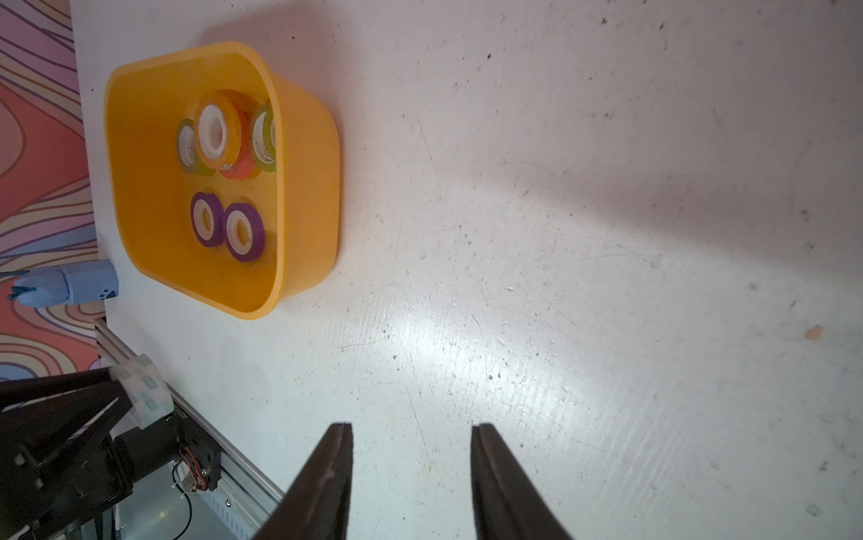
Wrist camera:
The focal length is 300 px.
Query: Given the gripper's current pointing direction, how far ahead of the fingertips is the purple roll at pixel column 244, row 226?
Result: 22.1cm
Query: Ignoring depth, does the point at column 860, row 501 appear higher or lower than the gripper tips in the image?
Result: lower
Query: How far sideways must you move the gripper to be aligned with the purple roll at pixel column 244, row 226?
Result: left by 17.6cm
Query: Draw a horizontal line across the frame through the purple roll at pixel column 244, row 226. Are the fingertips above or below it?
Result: below
